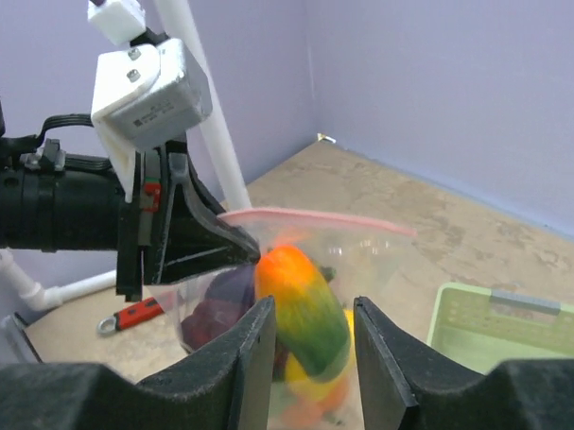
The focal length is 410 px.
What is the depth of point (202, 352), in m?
0.092
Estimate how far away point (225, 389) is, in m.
0.071
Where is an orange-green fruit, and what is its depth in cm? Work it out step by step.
Position in the image: (313, 335)
Edges: (268, 252), (339, 374)
Apparent span = √((339 − 268)² + (374 − 252)²) = 141 px
Actual span ≈ 12.2 cm
Distance = focal length × actual span / apparent span = 410 × 12.2 / 141 = 35.5 cm
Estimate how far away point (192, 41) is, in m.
0.345
